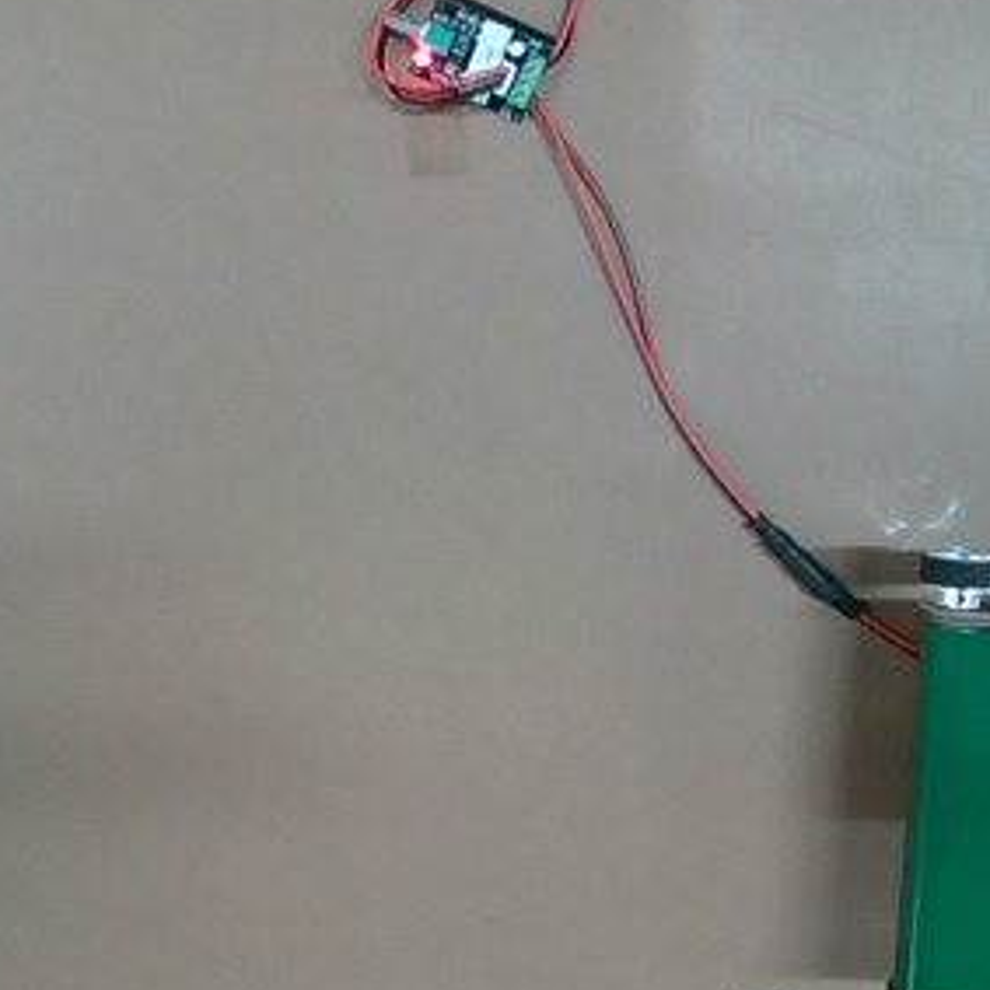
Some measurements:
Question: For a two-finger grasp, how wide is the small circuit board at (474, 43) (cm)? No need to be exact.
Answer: 3 centimeters

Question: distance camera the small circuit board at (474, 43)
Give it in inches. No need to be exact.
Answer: 21 inches

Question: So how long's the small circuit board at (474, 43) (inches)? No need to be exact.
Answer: 2 inches

